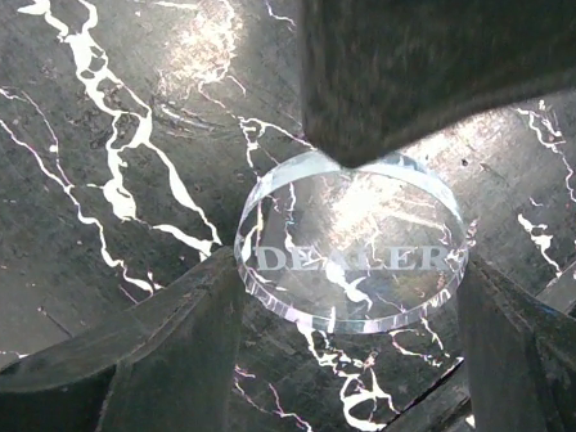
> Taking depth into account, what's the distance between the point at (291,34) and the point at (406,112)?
Best guess: 20.6 cm.
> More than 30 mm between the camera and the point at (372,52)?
yes
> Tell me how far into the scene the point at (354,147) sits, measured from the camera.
8.8 cm, roughly.
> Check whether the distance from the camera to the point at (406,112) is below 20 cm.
yes
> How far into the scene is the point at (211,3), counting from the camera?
Somewhere near 26.8 cm.
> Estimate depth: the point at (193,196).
Close to 28.3 cm.
